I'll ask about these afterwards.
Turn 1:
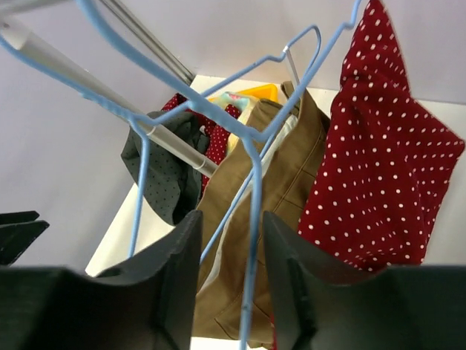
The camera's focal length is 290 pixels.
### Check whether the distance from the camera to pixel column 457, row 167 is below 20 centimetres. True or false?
False.

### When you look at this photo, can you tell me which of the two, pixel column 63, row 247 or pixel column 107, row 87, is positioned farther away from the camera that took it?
Pixel column 63, row 247.

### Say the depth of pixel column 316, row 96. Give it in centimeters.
67.3 centimetres.

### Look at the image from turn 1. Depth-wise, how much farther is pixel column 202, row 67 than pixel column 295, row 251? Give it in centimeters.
79.2 centimetres.

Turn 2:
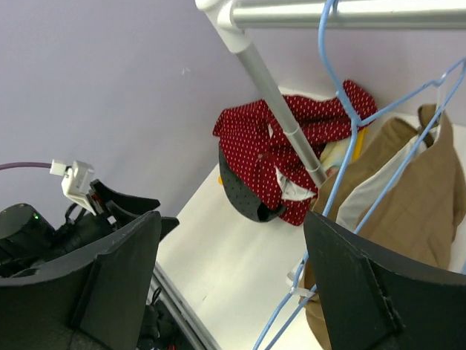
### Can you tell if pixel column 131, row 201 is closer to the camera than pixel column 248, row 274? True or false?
True.

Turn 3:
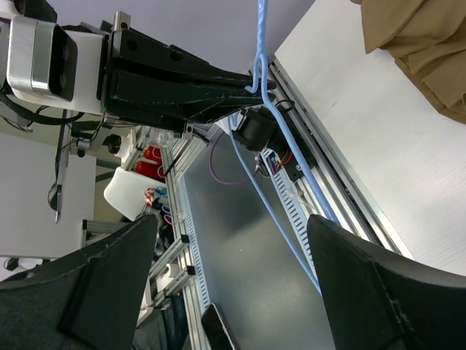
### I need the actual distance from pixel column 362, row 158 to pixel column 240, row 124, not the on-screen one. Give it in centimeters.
23.5 centimetres.

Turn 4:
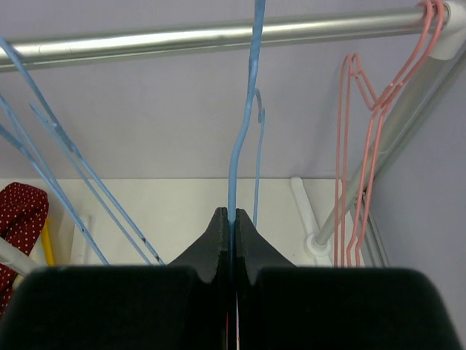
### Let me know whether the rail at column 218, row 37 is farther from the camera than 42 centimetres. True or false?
False.

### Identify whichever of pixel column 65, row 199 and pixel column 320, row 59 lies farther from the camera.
Pixel column 65, row 199.

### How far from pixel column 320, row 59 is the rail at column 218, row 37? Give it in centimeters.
35.1 centimetres.

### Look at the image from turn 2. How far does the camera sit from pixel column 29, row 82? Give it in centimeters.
62.4 centimetres.

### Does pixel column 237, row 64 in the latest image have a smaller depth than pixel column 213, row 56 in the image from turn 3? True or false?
True.

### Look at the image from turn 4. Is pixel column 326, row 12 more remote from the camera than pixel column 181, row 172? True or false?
False.

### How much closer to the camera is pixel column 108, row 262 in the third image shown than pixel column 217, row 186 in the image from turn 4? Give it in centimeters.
67.5 centimetres.

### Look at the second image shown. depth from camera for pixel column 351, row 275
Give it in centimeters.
8.8 centimetres.

